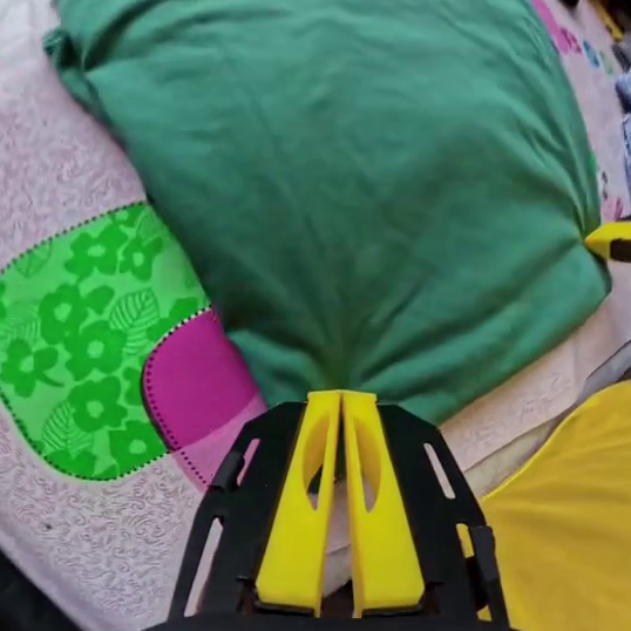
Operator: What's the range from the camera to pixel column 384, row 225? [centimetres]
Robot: That's 15.8 cm.
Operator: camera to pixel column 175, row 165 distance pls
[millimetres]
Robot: About 131 mm.
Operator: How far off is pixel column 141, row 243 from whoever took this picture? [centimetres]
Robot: I'd say 14.0 cm.
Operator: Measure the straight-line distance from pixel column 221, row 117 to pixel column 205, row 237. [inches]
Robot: approx 2.1 in
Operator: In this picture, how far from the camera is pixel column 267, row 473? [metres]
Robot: I'd say 0.081 m.
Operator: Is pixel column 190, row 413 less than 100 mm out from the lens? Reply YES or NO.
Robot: NO
